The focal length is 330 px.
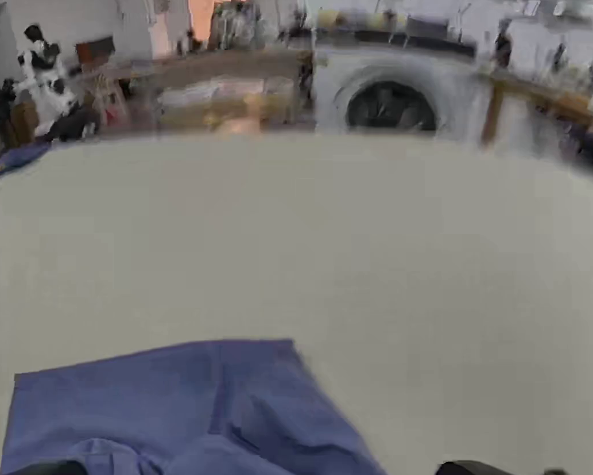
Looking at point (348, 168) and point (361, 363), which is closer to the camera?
point (361, 363)

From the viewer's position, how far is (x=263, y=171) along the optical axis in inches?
19.99

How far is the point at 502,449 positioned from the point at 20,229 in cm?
69.2

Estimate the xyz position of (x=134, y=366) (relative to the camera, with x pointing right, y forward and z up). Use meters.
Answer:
(-0.129, 0.224, -0.099)

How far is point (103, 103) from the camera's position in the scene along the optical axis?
3175mm

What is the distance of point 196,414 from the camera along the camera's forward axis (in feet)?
0.64

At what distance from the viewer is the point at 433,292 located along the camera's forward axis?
0.29 metres

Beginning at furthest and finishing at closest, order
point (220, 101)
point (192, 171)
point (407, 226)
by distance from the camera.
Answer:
point (220, 101)
point (192, 171)
point (407, 226)

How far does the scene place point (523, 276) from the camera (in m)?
0.30

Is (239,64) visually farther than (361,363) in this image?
Yes

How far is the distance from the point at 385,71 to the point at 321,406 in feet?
3.83

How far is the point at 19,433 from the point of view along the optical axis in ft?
0.54

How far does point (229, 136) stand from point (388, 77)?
72.5 cm

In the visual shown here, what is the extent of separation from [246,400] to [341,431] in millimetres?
68

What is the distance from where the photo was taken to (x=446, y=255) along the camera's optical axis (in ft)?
1.09

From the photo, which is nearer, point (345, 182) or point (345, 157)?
point (345, 182)

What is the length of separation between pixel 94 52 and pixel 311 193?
5.36 metres

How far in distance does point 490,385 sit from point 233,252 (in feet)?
0.90

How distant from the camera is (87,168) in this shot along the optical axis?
0.61 m

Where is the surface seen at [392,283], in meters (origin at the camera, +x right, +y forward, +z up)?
(0.091, 0.299, -0.040)

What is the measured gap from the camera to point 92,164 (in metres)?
0.62

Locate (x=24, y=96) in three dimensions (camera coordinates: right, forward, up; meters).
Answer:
(-3.465, 3.150, 2.145)

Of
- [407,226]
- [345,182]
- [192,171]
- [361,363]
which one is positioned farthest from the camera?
[192,171]
